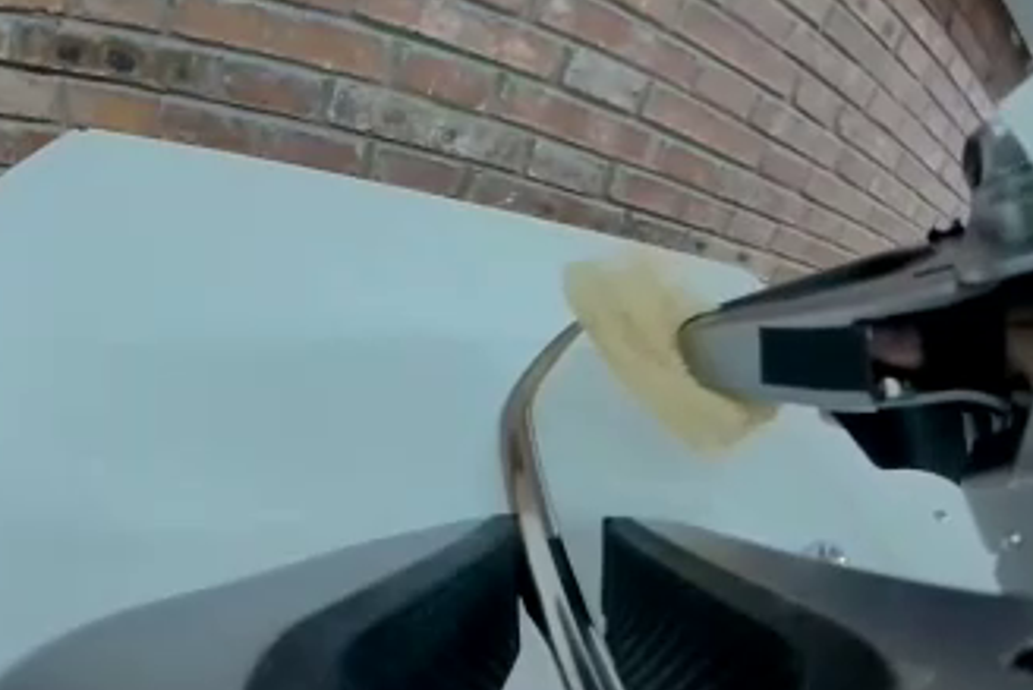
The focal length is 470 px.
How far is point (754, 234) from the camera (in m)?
0.802
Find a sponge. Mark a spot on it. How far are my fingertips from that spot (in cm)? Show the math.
Where the fingertips would meet: at (587, 506), depth ≈ 11.0 cm
Sponge: at (631, 307), depth ≈ 18.5 cm
Ahead = object depth - fingertip depth = 18.5 - 11.0 = 7.5 cm
Right of the fingertips ≈ 2.2 cm
Down from the fingertips ≈ -4.6 cm
Distance = sqrt(ahead^2 + right^2 + down^2) = sqrt(7.5^2 + 2.2^2 + (-4.6)^2) = 9.1 cm
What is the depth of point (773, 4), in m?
0.577
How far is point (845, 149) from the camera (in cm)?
76.6
